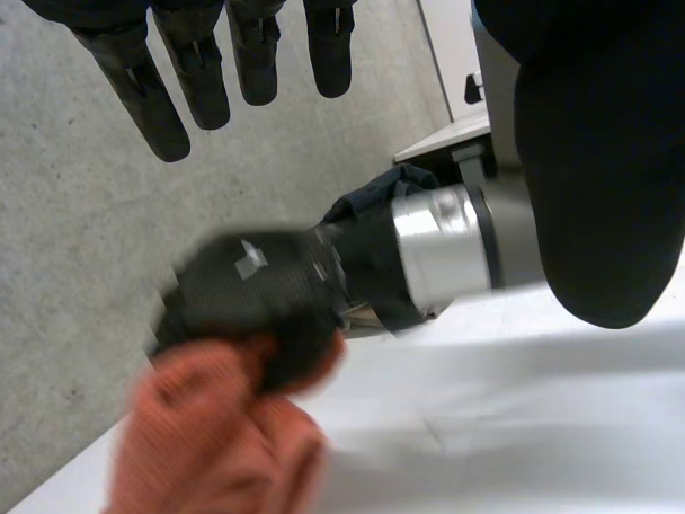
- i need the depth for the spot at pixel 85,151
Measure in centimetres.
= 69.9
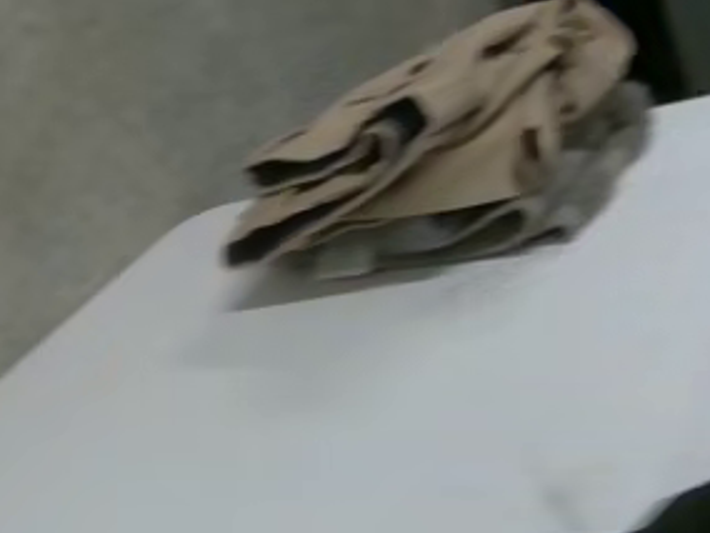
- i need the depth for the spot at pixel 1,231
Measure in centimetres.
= 78.3
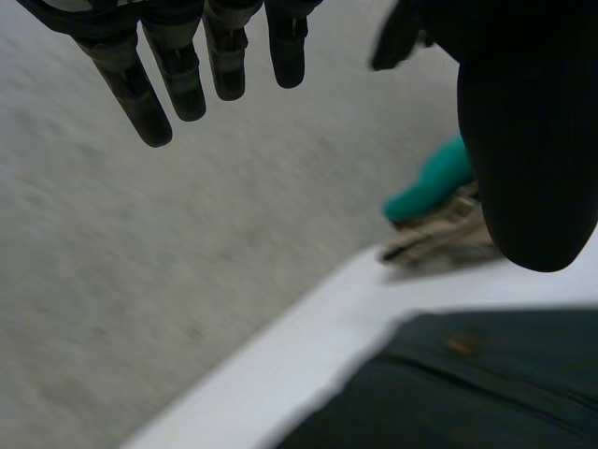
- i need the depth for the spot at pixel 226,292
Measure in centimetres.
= 64.1
